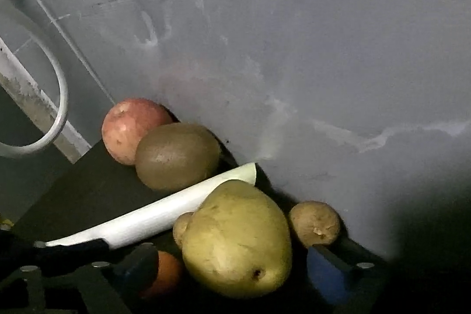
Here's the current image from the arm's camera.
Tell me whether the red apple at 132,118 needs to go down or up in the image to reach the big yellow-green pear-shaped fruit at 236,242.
down
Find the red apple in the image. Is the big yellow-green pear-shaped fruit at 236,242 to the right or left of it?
right
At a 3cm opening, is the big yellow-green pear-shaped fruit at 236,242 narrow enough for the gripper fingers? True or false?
false
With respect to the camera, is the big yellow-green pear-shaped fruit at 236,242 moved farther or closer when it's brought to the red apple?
farther
